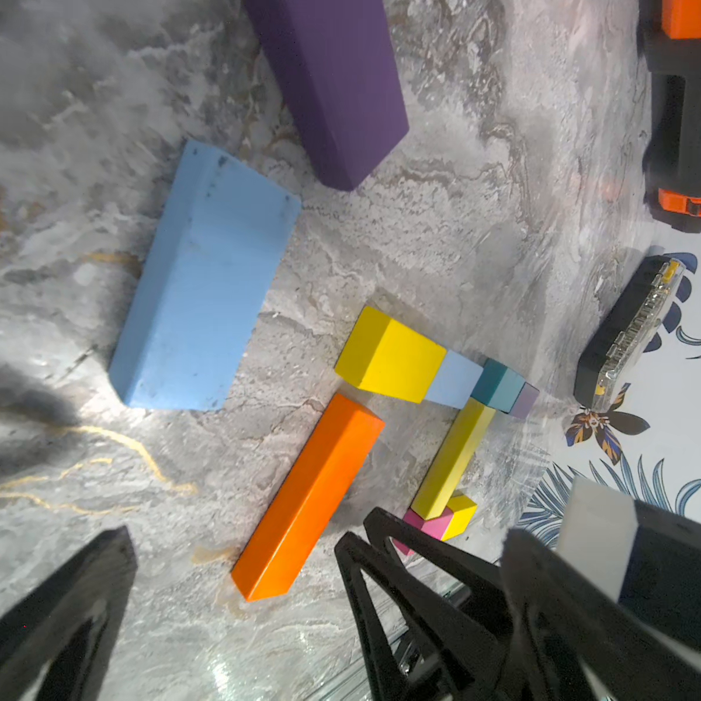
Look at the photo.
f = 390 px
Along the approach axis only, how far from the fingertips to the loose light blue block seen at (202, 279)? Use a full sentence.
Ignoring sideways offset, the loose light blue block seen at (202, 279) is ahead of the fingertips along the gripper's pointing direction by 28 millimetres.

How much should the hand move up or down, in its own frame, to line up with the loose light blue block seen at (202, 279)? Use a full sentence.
The gripper's vertical error to the loose light blue block seen at (202, 279), expressed in its own frame, is 56 millimetres up.

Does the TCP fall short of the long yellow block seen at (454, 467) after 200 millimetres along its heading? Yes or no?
No

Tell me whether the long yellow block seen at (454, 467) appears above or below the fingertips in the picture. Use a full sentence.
The long yellow block seen at (454, 467) appears above the fingertips in the picture.

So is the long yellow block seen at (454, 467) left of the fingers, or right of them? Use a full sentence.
For alignment with the long yellow block seen at (454, 467), the direction of travel is right.

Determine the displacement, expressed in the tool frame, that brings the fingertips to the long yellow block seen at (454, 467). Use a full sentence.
The TCP reaches the long yellow block seen at (454, 467) after a tool-frame translation of 99 millimetres to the right, 118 millimetres down and 147 millimetres forward.

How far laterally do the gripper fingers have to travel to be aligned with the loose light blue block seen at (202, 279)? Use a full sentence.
The left/right gap between the gripper fingers and the loose light blue block seen at (202, 279) measures 27 millimetres to the left.

